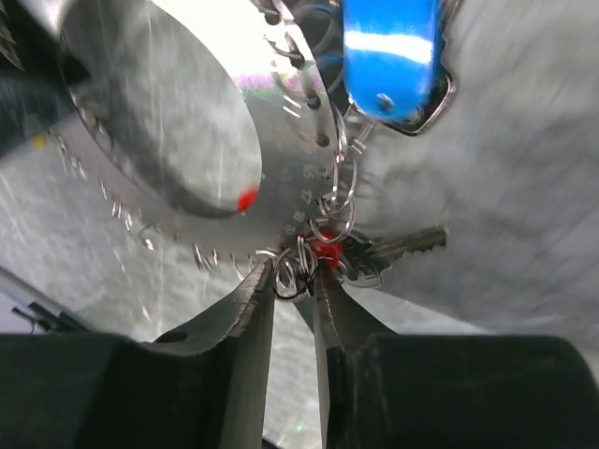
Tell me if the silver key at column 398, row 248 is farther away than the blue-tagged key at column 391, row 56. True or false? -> True.
